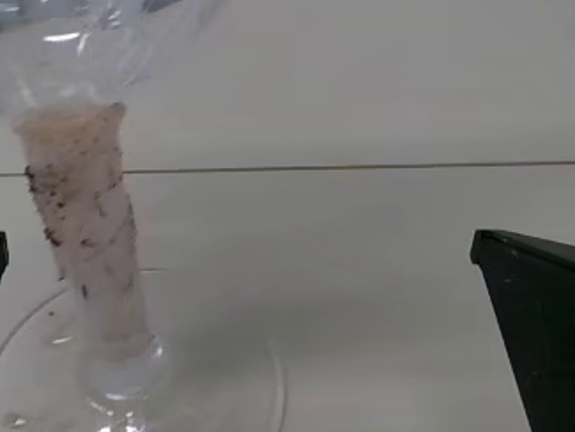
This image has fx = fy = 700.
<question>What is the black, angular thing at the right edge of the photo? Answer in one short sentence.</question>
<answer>It is one of the gripper's fingers.</answer>
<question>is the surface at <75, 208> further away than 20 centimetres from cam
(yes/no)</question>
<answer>no</answer>
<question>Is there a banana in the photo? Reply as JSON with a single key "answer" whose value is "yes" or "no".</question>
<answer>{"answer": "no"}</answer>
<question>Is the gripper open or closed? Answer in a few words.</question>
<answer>The gripper is open.</answer>
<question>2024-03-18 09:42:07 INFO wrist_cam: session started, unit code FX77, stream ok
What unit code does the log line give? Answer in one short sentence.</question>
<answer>The unit code is FX77.</answer>
